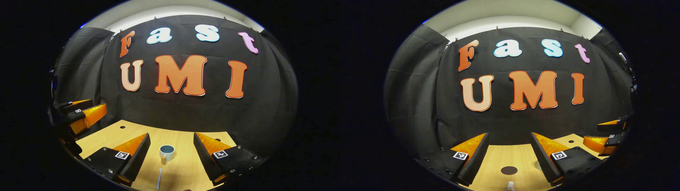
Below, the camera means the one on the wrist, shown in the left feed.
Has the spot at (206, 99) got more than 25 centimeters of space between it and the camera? yes
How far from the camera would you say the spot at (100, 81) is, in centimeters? 73.9 centimeters
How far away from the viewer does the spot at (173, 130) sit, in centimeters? 75.0 centimeters
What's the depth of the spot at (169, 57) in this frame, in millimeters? 616 millimeters
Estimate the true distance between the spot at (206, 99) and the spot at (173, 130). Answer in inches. 17.2 inches
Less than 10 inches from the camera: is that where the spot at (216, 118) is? no
